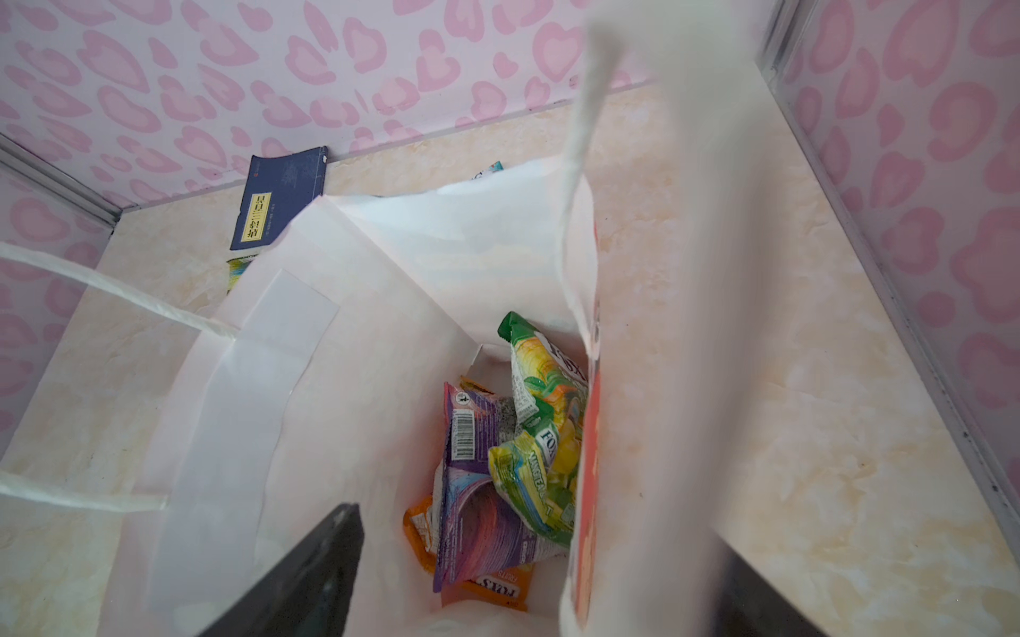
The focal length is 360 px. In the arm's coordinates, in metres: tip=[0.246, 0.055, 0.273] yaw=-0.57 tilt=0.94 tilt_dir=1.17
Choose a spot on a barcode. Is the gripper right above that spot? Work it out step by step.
Barcode: at (462, 430)
Going straight down, the gripper lands at: (560, 510)
Offset right in the picture ≈ -0.070 m
Offset up in the picture ≈ 0.051 m
Picture right, in the arm's axes = (cos(yaw), sin(yaw)) = (cos(-0.57), sin(-0.57)) = (0.842, -0.540)
Picture up, in the arm's axes = (-sin(yaw), cos(yaw)) = (0.540, 0.842)
Move = offset right × picture right + offset up × picture up = -0.070 × (0.842, -0.540) + 0.051 × (0.540, 0.842) = (-0.031, 0.081) m
Goal = tip + move = (0.246, 0.055) + (-0.031, 0.081) = (0.215, 0.136) m
Length of the move = √((-0.031)² + 0.081²) = 0.087 m
Lined up (within 0.02 m)? 0.087 ≥ 0.02, so no
